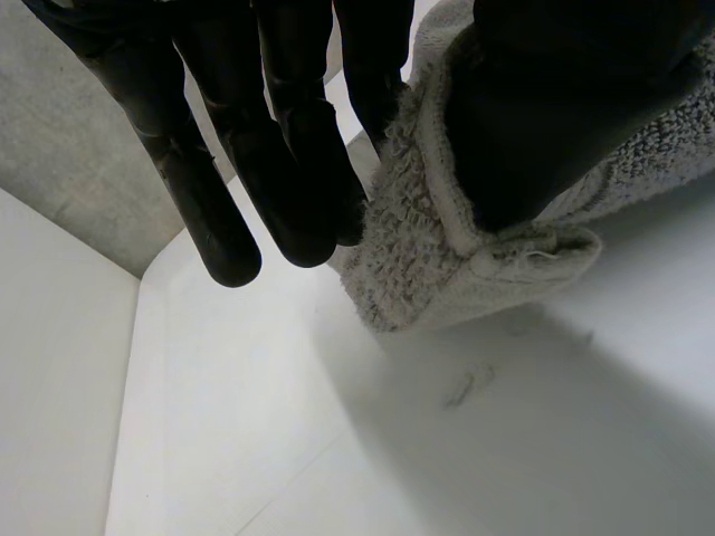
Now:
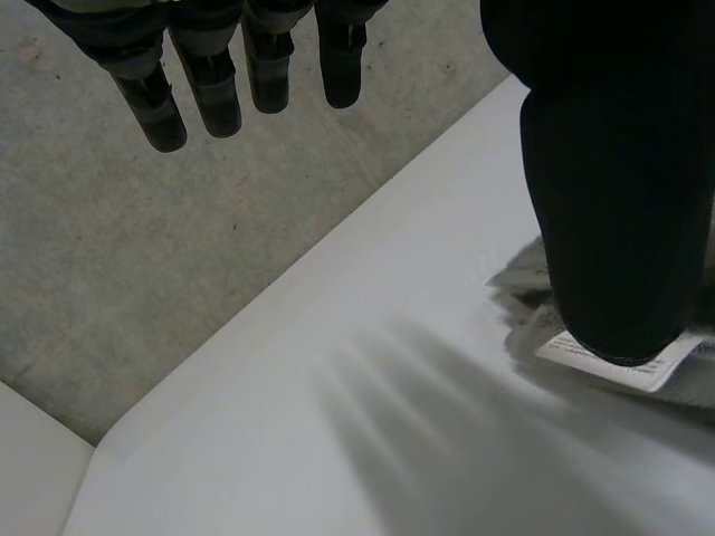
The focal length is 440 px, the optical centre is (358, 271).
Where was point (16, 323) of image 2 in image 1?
[46, 161]
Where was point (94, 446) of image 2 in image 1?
[139, 278]
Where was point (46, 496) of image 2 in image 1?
[111, 308]
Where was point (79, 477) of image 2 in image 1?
[134, 298]
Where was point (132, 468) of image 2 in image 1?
[184, 279]
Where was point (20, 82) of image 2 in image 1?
out of view
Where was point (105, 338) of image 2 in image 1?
[134, 177]
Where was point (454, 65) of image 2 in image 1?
out of view
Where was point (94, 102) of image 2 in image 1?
out of view
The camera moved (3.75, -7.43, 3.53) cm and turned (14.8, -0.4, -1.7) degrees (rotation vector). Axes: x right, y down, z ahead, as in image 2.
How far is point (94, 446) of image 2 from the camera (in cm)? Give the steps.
In image 1: (139, 278)
Lens distortion: small
Without the rotation = (139, 278) rotated by (-14.8, 0.4, 1.7) degrees = (133, 388)
Shift in y = 388 − 446 = -58 px
Pixels from centre = 388 − 271 = 117 px
Depth = (focal length × move down − pixels from centre × move ahead) ÷ shift = (440 × (-7.43) − 117 × 3.53) ÷ (-58) = (-3269.2 − 413.01) ÷ (-58) = -3682.21 ÷ (-58) = 63.5 cm
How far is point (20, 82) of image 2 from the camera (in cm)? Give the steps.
In image 1: out of view, so can't triangulate
Depth by eye ≈ 51.7 cm
